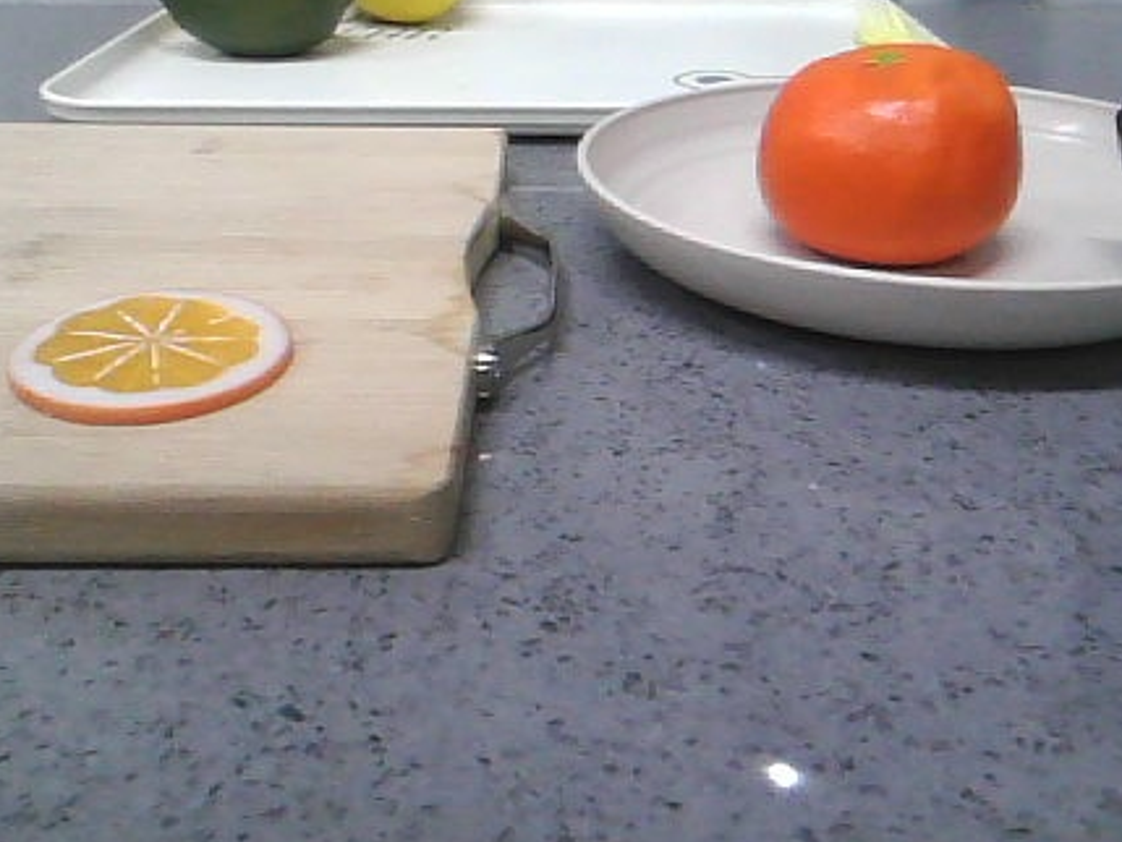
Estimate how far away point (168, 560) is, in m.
0.233
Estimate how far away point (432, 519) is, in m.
0.233
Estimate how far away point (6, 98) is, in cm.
78.5
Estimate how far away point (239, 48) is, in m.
0.589
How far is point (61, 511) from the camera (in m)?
0.230
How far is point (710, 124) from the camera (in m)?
0.448
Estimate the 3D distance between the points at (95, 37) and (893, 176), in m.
0.577
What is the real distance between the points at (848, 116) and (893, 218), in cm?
2.9
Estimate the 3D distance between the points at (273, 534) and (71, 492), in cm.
3.6
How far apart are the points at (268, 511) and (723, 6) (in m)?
0.548
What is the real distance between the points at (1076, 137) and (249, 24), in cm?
35.4
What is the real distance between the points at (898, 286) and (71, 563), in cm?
18.0
